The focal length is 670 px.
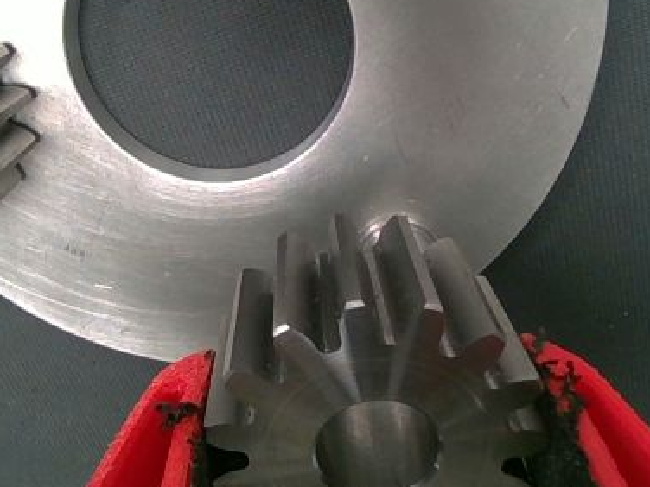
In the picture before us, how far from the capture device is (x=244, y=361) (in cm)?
7.9

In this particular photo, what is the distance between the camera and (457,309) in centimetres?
8.2

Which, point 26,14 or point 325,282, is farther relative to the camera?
point 26,14

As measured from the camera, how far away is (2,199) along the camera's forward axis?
128 mm

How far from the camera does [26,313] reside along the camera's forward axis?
0.146 meters

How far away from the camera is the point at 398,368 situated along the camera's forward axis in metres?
0.078

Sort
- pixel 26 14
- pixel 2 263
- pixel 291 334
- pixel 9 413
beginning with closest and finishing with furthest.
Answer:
pixel 291 334, pixel 26 14, pixel 2 263, pixel 9 413

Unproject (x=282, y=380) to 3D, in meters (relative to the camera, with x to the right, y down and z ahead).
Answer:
(-0.005, 0.016, 0.078)

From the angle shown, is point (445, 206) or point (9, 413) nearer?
point (445, 206)

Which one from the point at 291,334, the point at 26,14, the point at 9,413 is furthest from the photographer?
the point at 9,413

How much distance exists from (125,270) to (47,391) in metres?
0.043

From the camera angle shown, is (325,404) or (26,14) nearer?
(325,404)

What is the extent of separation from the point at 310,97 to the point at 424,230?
3.4 centimetres

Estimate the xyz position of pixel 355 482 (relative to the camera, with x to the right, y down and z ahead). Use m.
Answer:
(0.004, 0.030, 0.086)

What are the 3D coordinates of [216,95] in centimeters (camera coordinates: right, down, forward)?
(-2.1, -2.8, 12.5)

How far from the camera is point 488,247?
135 millimetres

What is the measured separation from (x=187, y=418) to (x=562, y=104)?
87 millimetres

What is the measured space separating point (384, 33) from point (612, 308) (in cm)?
8.1

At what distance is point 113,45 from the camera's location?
0.120 metres

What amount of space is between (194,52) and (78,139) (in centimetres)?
2.7

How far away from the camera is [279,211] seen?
131mm

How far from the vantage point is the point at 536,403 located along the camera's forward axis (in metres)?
0.083

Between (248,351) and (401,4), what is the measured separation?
0.067 metres
